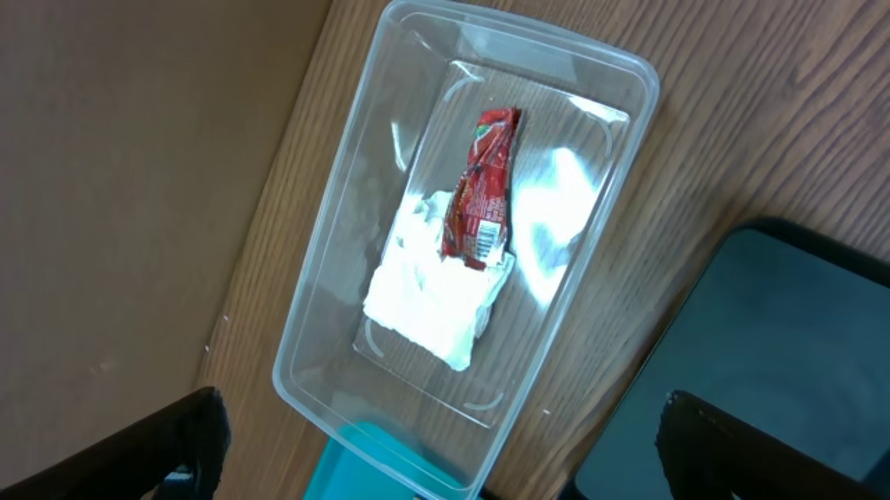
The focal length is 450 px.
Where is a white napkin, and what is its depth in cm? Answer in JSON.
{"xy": [431, 297], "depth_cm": 39.0}
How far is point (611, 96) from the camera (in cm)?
33.7
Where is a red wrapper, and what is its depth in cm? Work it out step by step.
Location: (474, 238)
Edge pixels: (470, 267), (493, 109)
Size in the image = √((493 − 470)² + (267 − 109)²) = 160 px
True size ≈ 13.0 cm
Depth = focal length × true size ÷ size in the image = 450 × 13.0 ÷ 160 = 36.6 cm
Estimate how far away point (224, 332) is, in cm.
52.2
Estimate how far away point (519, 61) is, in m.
0.35
